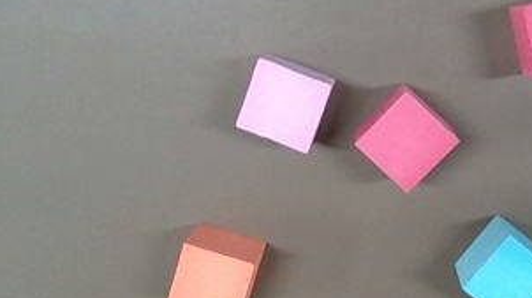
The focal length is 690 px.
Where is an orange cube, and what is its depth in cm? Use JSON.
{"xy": [221, 260], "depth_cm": 56.7}
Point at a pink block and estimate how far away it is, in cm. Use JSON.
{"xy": [404, 136], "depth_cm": 54.3}
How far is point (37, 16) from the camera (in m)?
0.59
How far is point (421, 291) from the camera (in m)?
0.63
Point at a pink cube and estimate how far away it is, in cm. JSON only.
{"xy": [286, 96], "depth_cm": 54.0}
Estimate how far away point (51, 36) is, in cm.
59.4
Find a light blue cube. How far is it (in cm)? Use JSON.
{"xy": [506, 272], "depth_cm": 56.3}
